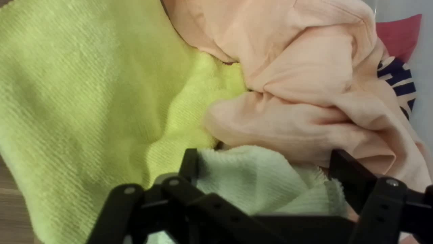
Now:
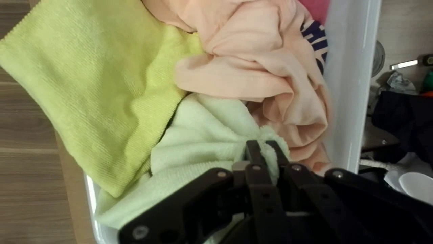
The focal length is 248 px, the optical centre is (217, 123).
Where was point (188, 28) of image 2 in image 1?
[225, 58]
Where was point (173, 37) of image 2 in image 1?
[206, 66]
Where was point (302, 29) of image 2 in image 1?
[380, 67]
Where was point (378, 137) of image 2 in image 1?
hidden
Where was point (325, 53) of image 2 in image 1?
[412, 100]
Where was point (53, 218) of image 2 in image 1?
out of view
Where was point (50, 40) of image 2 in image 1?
[35, 49]
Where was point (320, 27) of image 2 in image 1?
[404, 66]
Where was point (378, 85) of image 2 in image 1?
hidden
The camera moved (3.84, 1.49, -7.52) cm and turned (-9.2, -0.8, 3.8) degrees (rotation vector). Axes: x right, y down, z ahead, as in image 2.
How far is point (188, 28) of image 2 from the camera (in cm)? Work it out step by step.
Match in image 1: (225, 58)
Lens distortion: small
With the camera's turn undone = (225, 58) rotated by (9.2, 0.8, -3.8) degrees = (223, 13)
Disparity in x = 223 - 188 = 35 px
Pixels from centre = 223 - 217 = 6 px
Depth = (focal length * move right - pixels from centre * move ahead) / disparity = (248 * 3.84 - 6 * (-7.52)) / 35 = (952.32 - (-45.12)) / 35 = 997.44 / 35 = 28.5 cm
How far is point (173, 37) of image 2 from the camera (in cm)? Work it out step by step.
Match in image 1: (206, 66)
Lens distortion: small
With the camera's turn undone = (206, 66) rotated by (9.2, 0.8, -3.8) degrees = (204, 23)
Disparity in x = 204 - 173 = 31 px
Pixels from centre = 204 - 217 = -13 px
Depth = (focal length * move right - pixels from centre * move ahead) / disparity = (248 * 3.84 - (-13) * (-7.52)) / 31 = (952.32 - 97.76) / 31 = 854.56 / 31 = 27.6 cm
